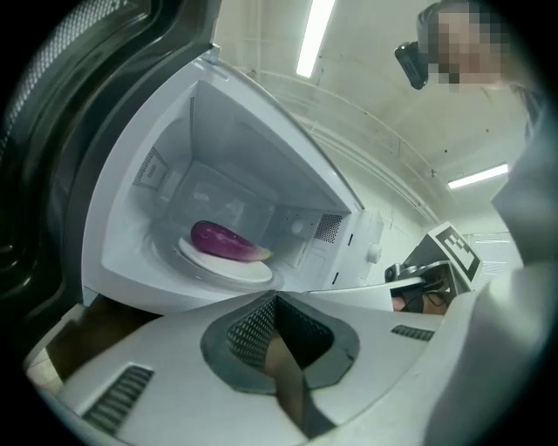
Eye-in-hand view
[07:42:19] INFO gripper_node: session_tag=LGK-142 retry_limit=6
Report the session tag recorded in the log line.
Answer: LGK-142
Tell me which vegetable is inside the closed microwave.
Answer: The microwave is open, with an eggplant inside.
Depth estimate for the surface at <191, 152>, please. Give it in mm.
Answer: Close to 215 mm.
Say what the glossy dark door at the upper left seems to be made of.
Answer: It seems to be made of dark plastic and glass.
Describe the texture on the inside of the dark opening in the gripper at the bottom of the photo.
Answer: It has a fine grid or mesh-like texture.
